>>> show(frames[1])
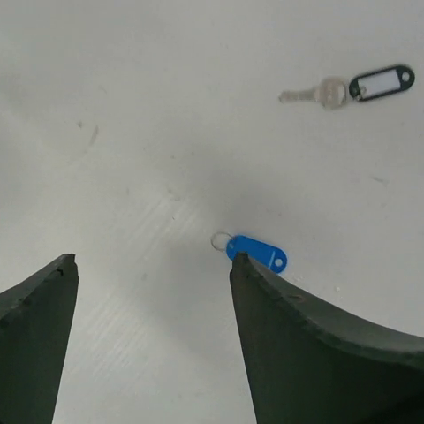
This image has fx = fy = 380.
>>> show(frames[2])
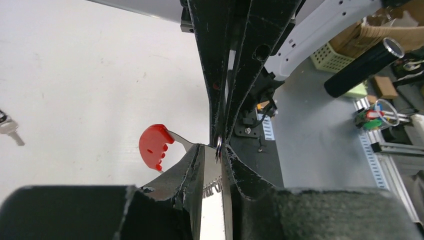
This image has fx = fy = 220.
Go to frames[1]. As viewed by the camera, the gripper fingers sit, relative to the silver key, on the left.
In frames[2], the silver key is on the left.
